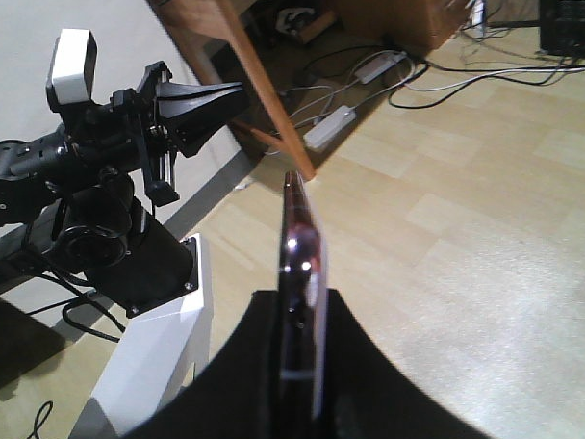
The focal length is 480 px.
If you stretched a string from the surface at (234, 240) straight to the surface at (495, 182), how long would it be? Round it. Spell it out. Eighty-seven centimetres.
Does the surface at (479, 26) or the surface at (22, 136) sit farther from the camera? The surface at (479, 26).
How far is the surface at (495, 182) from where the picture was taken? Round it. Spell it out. One hundred thirty-nine centimetres.
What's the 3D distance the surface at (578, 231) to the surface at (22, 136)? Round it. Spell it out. One hundred forty-eight centimetres.
